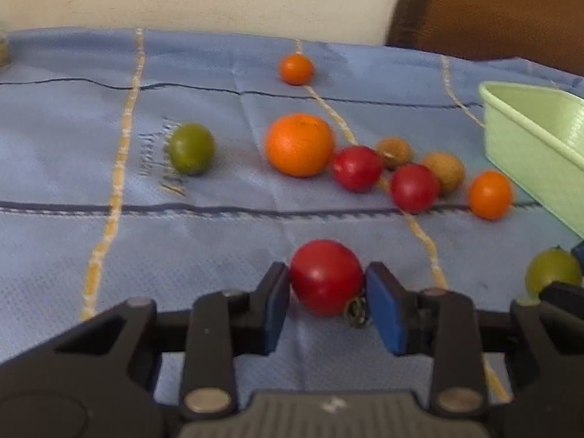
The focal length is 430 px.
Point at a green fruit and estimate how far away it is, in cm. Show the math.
Pixel: (191, 143)
Edge pixels: (190, 123), (190, 175)
Size in pixels = 175 - 123 = 52 px
Real size ~ 2.9 cm
Depth = focal length * real size / size in pixels = 430 * 2.9 / 52 = 24.0 cm
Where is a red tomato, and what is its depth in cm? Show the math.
Pixel: (356, 166)
Edge pixels: (333, 163), (381, 173)
Size in pixels = sqrt((381 - 333)**2 + (173 - 163)**2) = 49 px
Real size ~ 2.8 cm
Depth = focal length * real size / size in pixels = 430 * 2.8 / 49 = 24.6 cm
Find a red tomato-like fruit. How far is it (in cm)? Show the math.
Pixel: (328, 277)
Edge pixels: (296, 251), (351, 299)
Size in pixels = sqrt((351 - 296)**2 + (299 - 251)**2) = 73 px
Real size ~ 2.7 cm
Depth = focal length * real size / size in pixels = 430 * 2.7 / 73 = 15.9 cm
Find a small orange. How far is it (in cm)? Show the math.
Pixel: (299, 140)
Edge pixels: (265, 145), (334, 145)
Size in pixels = 334 - 265 = 69 px
Real size ~ 4.0 cm
Depth = focal length * real size / size in pixels = 430 * 4.0 / 69 = 24.9 cm
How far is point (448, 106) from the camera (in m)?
0.425
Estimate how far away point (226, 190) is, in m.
0.224
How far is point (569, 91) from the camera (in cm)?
51.3
